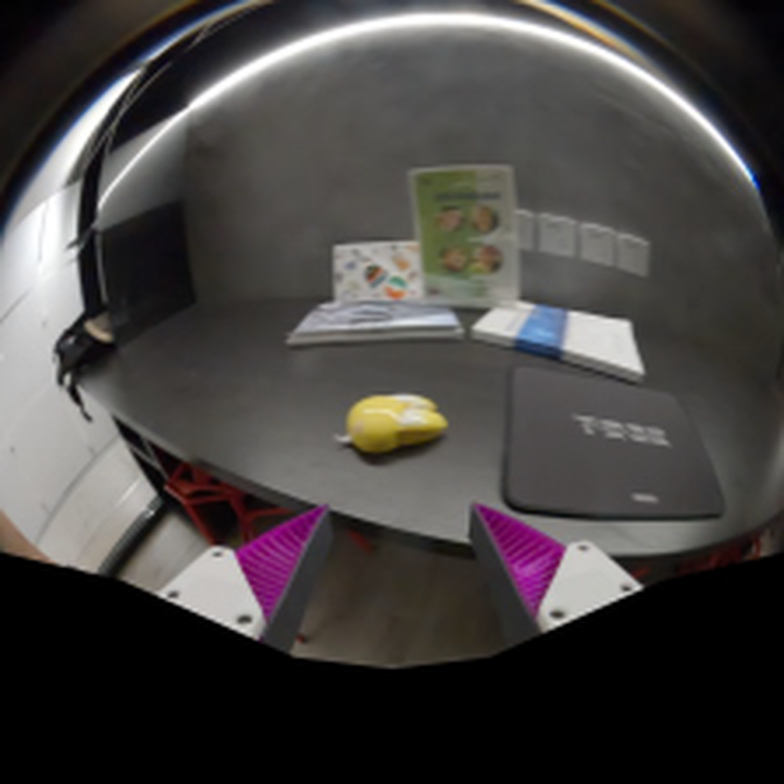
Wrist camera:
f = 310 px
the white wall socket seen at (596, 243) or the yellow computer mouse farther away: the white wall socket
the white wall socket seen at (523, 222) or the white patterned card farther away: the white patterned card
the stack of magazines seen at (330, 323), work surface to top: 0.8 inches
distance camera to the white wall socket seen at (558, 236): 21.5 inches
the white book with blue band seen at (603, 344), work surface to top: 1.2 inches
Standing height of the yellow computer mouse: 1.3 inches
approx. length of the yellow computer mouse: 3.7 inches
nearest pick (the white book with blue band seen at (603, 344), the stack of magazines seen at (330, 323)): the white book with blue band
